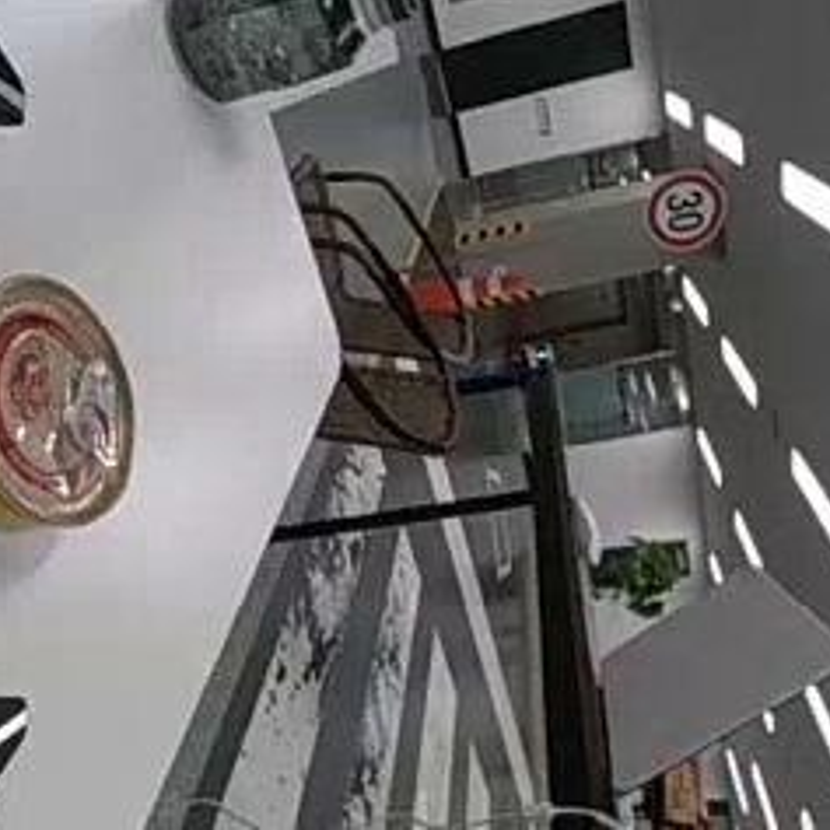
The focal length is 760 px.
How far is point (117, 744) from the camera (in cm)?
27.2
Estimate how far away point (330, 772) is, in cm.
245.8
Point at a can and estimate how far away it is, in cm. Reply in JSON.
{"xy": [1, 393], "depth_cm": 21.1}
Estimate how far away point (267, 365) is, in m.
0.47
